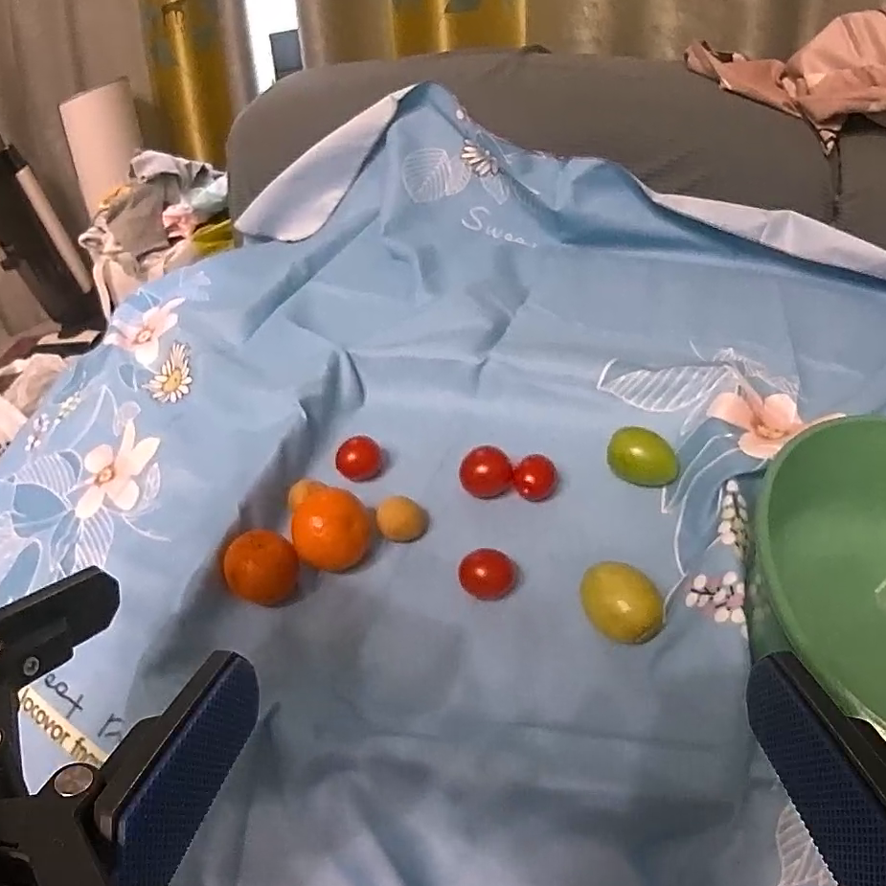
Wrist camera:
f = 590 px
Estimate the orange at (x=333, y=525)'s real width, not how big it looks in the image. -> About 4.5 centimetres.
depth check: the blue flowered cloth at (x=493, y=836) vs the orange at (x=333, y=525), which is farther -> The orange.
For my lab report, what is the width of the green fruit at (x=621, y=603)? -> About 4.6 centimetres.
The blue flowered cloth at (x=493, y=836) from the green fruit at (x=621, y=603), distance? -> About 12.4 centimetres.
